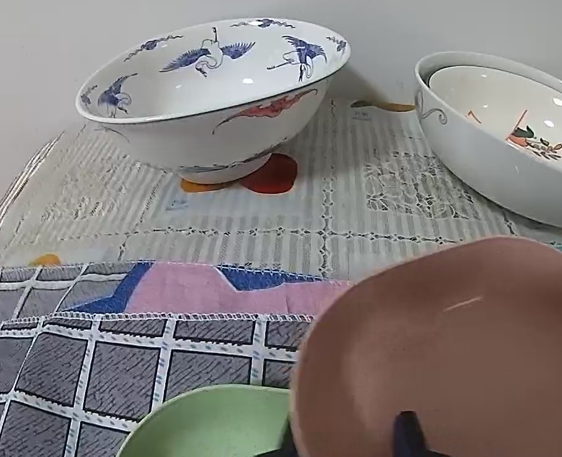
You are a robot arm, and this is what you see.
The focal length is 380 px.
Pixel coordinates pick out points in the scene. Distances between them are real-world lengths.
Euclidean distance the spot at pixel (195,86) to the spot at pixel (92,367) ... 0.237 meters
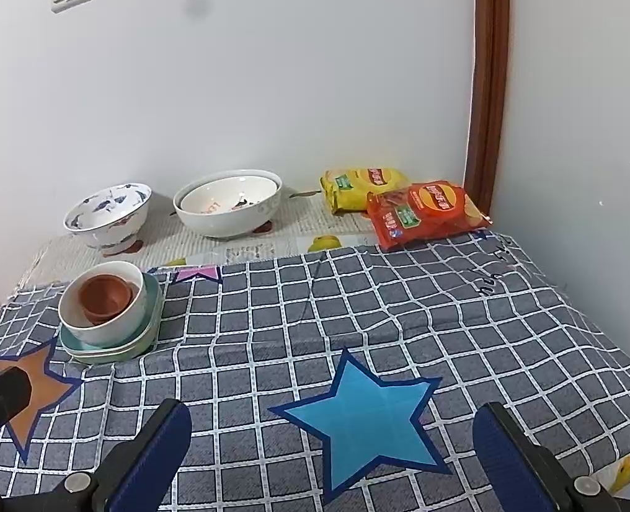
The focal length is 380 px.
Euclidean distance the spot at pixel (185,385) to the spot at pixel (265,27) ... 0.616 meters
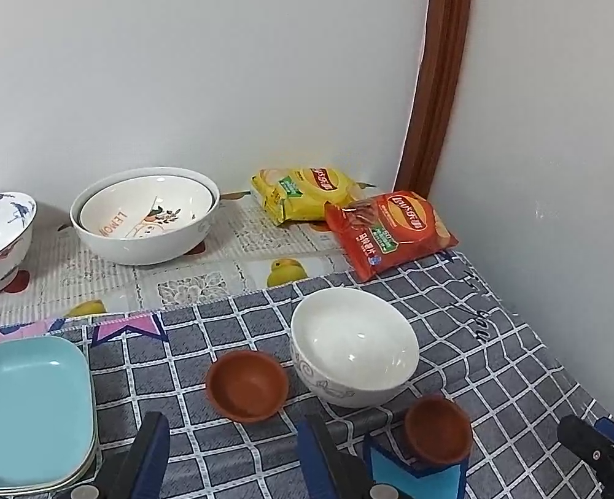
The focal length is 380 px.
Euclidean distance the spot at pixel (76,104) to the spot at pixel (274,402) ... 0.465 meters
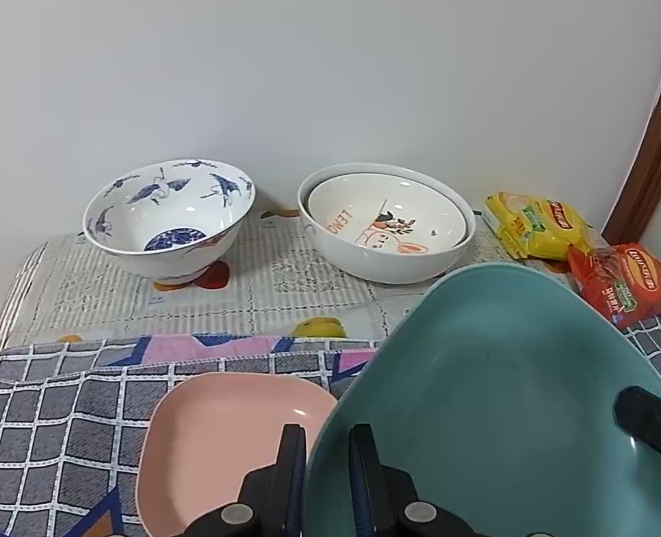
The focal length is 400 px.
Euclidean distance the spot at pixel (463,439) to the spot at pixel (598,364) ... 0.068 meters
